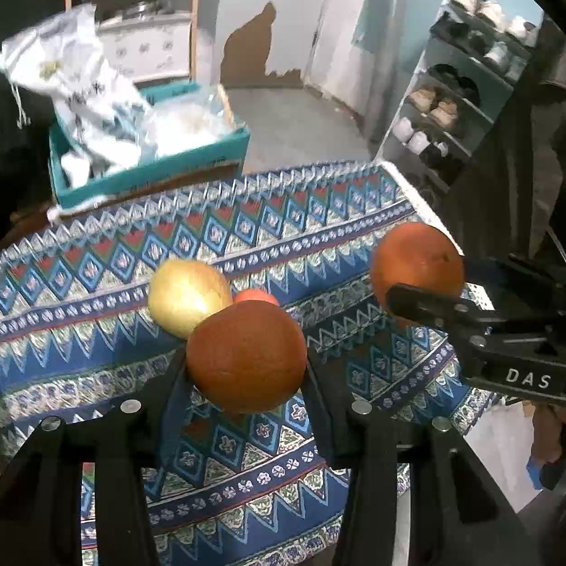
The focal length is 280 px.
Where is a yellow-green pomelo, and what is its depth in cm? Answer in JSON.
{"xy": [187, 296], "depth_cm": 21.4}
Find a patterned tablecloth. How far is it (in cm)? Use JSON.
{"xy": [86, 292], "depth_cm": 25.3}
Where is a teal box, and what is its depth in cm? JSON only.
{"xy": [154, 174], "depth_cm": 41.0}
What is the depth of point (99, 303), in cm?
25.3
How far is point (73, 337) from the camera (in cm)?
22.6
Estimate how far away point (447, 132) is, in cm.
71.4
